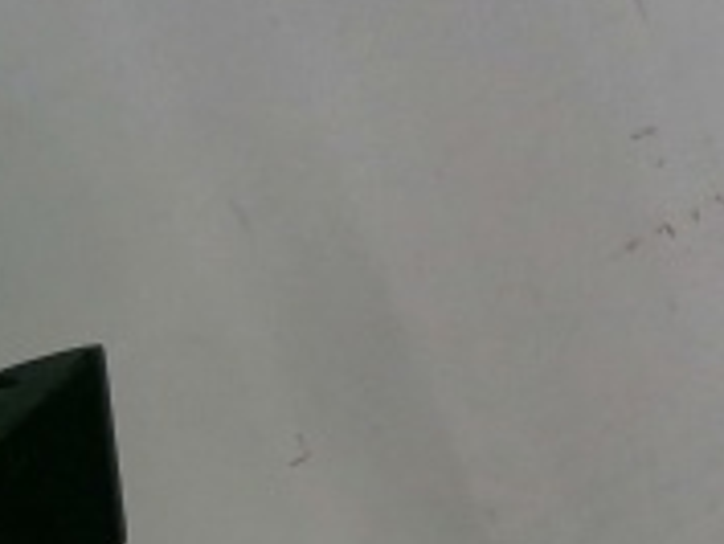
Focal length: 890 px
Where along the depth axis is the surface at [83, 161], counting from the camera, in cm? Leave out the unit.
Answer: 24
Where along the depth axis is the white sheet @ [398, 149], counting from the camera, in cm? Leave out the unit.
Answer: 24
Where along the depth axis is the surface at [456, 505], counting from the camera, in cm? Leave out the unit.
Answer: 23
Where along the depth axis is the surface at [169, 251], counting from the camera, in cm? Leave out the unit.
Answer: 24
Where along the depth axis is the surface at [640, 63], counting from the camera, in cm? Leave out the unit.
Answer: 24
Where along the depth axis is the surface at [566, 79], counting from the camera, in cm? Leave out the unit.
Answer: 24
